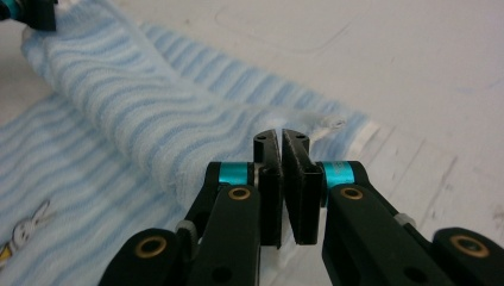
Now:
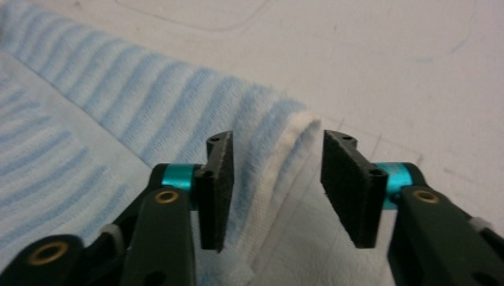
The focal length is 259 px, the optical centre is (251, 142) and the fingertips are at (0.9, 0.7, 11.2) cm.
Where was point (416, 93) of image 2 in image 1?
[456, 113]
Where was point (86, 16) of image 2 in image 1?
[195, 32]
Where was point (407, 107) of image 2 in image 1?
[447, 123]
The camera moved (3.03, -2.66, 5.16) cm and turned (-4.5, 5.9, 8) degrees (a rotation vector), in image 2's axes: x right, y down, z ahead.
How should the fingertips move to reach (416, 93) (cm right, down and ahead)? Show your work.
Same point in image 1: (456, 113)
Lens distortion: small
With the camera's turn undone = (456, 113) rotated by (4.5, -5.9, -8) degrees = (412, 70)
Parallax in y = 70 - 93 = -23 px
Pixels from centre = 70 - 142 = -72 px
Depth = (focal length × move down - pixels from centre × move ahead) / parallax = (259 × (-2.66) - (-72) × 5.16) / (-23) = (-688.94 - (-371.52)) / (-23) = -317.42 / (-23) = 13.8 cm
Right of the camera = (x - centre x) × depth / focal length = (416 - 251) × 13.8 / 259 = 8.8 cm
Down from the camera = (y - centre y) × depth / focal length = (93 - 142) × 13.8 / 259 = -2.6 cm
From the fingertips = (right, down, depth) - fingertips = (8.8, -2.6, 13.8) - (0.9, 0.7, 11.2) = (7.9, -3.3, 2.6) cm
Would closing now pinch that exact spot? no
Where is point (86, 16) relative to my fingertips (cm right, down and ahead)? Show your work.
Same point in image 1: (195, 32)
Lens distortion: small
With the camera's turn undone = (195, 32) rotated by (4.5, -5.9, -8) degrees = (146, 15)
Parallax in x = 146 - 86 = 60 px
Pixels from centre = 146 - 251 = -105 px
Depth = (focal length × move right - pixels from centre × move ahead) / parallax = (259 × 3.03 - (-105) × 5.16) / 60 = (784.77 - (-541.8)) / 60 = 1326.57 / 60 = 22.1 cm
Right of the camera ≈ -14.2 cm
Down from the camera ≈ -10.9 cm
From the fingertips = (right, down, depth) - fingertips = (-14.2, -10.9, 22.1) - (0.9, 0.7, 11.2) = (-15.1, -11.6, 10.9) cm
Would closing now pinch that exact spot? no
